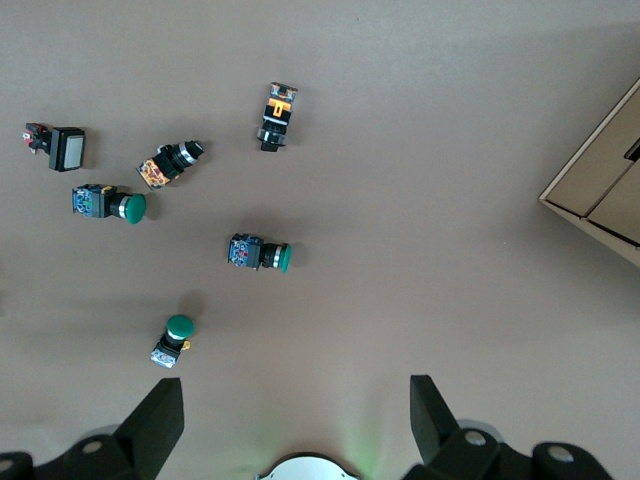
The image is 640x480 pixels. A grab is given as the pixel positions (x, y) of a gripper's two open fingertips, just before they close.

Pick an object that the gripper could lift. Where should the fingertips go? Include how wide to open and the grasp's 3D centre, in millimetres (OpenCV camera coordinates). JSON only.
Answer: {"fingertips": [[257, 114], [299, 123]], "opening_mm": 50, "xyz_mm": [-51, -144, 454]}

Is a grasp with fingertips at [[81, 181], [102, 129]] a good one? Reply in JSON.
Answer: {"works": false, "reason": "slips"}

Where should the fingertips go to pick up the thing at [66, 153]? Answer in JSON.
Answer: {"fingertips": [[64, 115], [64, 174]]}

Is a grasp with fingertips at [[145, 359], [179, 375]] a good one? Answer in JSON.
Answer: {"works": false, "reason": "misses"}

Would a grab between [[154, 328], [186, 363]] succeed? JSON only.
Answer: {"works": true}

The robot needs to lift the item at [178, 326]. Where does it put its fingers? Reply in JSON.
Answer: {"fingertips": [[171, 312], [183, 360]]}

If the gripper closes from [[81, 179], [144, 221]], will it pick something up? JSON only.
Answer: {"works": true}

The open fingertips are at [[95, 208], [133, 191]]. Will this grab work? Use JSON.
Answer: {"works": false, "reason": "too_narrow"}

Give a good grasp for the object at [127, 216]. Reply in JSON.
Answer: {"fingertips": [[113, 177], [114, 221]]}

